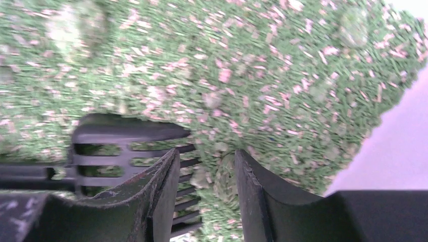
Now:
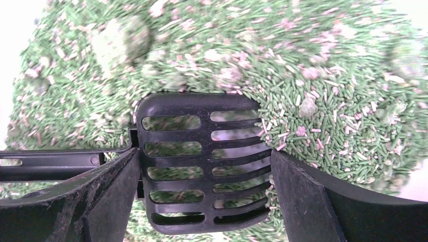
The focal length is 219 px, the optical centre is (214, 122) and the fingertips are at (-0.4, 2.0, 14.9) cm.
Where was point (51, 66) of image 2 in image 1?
[13, 54]
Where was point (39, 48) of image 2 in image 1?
[0, 36]
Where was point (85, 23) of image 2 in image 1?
[40, 8]
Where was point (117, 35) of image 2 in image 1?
[71, 19]
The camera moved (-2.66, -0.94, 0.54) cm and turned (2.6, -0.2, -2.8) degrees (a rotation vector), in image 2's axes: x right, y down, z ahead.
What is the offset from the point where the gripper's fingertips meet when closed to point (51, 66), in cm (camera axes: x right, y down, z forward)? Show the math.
In image 1: (13, 54)
Lens distortion: small
Without the rotation = (13, 54) rotated by (-2.6, 0.2, 2.8) degrees = (20, 55)
Disparity in x = 20 - 51 = -31 px
Pixels from centre = 20 - 214 = -194 px
Depth = (focal length * move right - pixels from centre * move ahead) / disparity = (219 * (-2.66) - (-194) * 0.54) / (-31) = (-582.54 - (-104.76)) / (-31) = -477.78 / (-31) = 15.4 cm
Right of the camera: about -11.6 cm
Down from the camera: about -4.0 cm
Offset = (right, down, depth) - fingertips = (-11.6, -4.0, 15.4) - (-0.4, 2.0, 14.9) = (-11.2, -6.0, 0.5) cm
Between the fingers? no
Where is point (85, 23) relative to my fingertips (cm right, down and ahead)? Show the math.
In image 1: (40, 8)
Lens distortion: small
Without the rotation = (40, 8) rotated by (-2.6, 0.2, 2.8) degrees = (51, 13)
Disparity in x = 51 - 85 = -34 px
Pixels from centre = 51 - 214 = -163 px
Depth = (focal length * move right - pixels from centre * move ahead) / disparity = (219 * (-2.66) - (-163) * 0.54) / (-34) = (-582.54 - (-88.02)) / (-34) = -494.52 / (-34) = 14.5 cm
Right of the camera = (x - centre x) * depth / focal length = (85 - 214) * 14.5 / 219 = -8.5 cm
Down from the camera = (y - centre y) * depth / focal length = (23 - 122) * 14.5 / 219 = -6.6 cm
Offset = (right, down, depth) - fingertips = (-8.5, -6.6, 14.5) - (-0.4, 2.0, 14.9) = (-8.1, -8.6, -0.4) cm
Between the fingers? no
